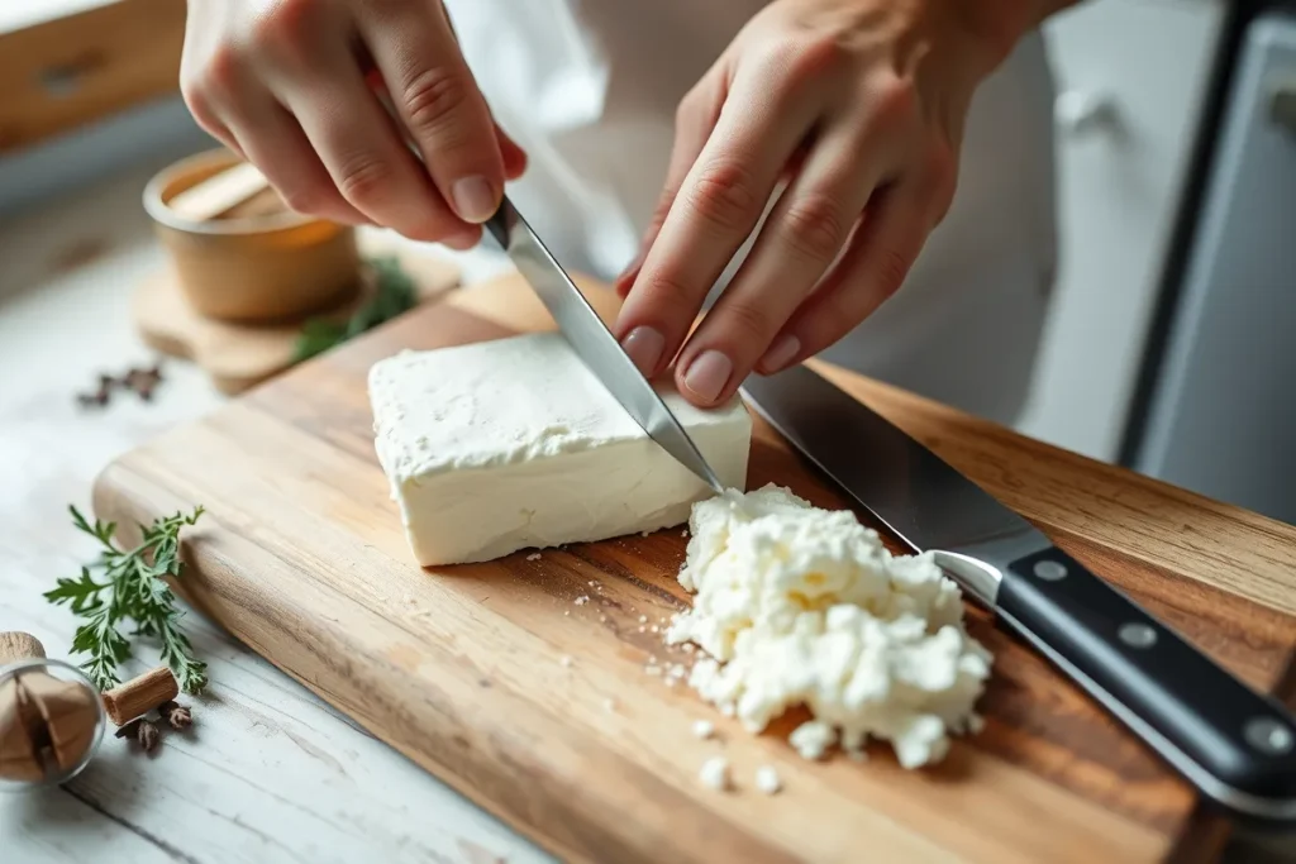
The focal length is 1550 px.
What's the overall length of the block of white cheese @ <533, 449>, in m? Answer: 0.102
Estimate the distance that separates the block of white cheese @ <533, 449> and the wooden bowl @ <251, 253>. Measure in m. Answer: 0.184
